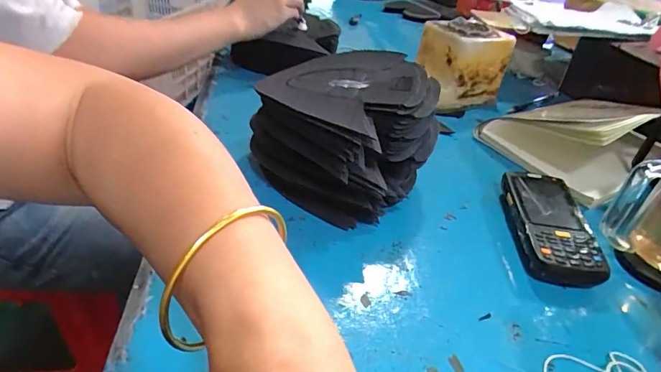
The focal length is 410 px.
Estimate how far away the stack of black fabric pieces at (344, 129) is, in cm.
44.8
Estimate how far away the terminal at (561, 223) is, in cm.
42.5
